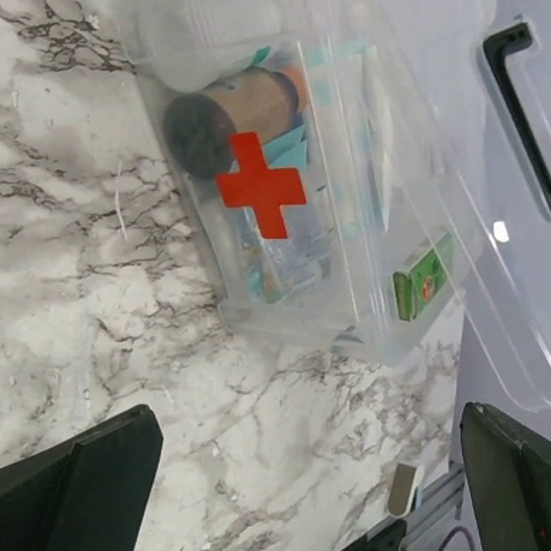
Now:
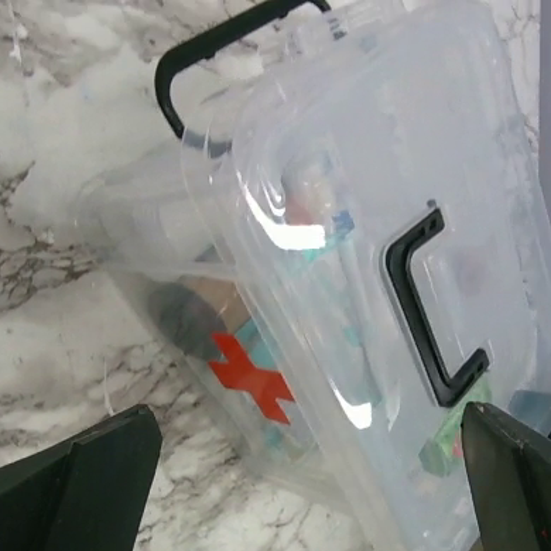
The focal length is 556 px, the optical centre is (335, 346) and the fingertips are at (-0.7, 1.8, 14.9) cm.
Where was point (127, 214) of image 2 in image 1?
[173, 11]
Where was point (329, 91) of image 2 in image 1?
out of view
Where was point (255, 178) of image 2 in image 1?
out of view
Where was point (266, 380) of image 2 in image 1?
[277, 184]
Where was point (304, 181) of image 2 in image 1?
out of view
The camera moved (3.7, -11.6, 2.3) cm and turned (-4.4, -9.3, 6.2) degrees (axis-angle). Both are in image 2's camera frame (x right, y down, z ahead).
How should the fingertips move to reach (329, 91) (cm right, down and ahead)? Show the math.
In image 1: out of view, so can't triangulate
Estimated depth ≈ 19.3 cm
Right of the camera = (x - centre x) * depth / focal length = (329 - 335) * 19.3 / 556 = -0.2 cm
Down from the camera = (y - centre y) * depth / focal length = (91 - 346) * 19.3 / 556 = -8.9 cm
Offset = (right, down, depth) - fingertips = (-0.2, -8.9, 19.3) - (-0.7, 1.8, 14.9) = (0.5, -10.7, 4.4) cm
Would the fingertips close on that exact spot? no
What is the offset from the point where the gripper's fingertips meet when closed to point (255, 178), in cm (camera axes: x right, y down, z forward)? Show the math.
In image 1: out of view, so can't triangulate
Estimated depth ≈ 17.2 cm
Right of the camera = (x - centre x) * depth / focal length = (255 - 335) * 17.2 / 556 = -2.5 cm
Down from the camera = (y - centre y) * depth / focal length = (178 - 346) * 17.2 / 556 = -5.2 cm
Offset = (right, down, depth) - fingertips = (-2.5, -5.2, 17.2) - (-0.7, 1.8, 14.9) = (-1.8, -7.0, 2.3) cm
Would the fingertips close on that exact spot? no
